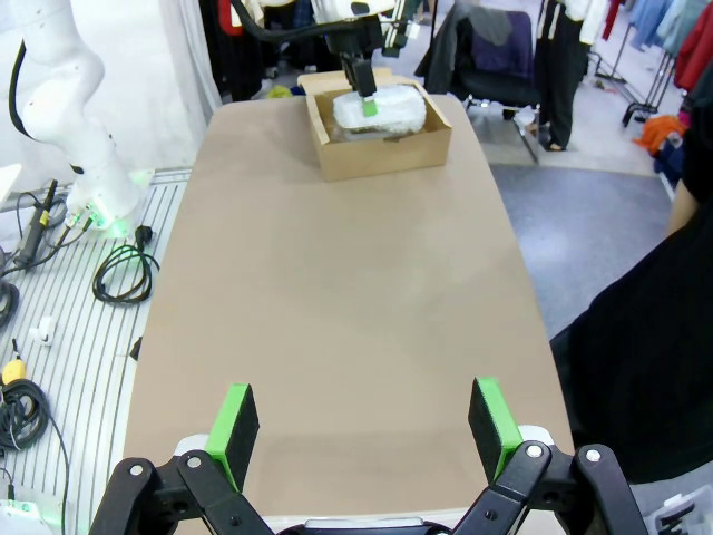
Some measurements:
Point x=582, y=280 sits 171 centimeters from the camera.
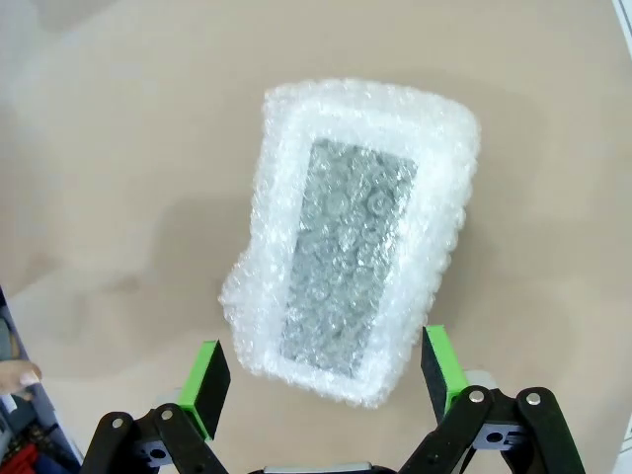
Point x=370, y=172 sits 13 centimeters from the camera.
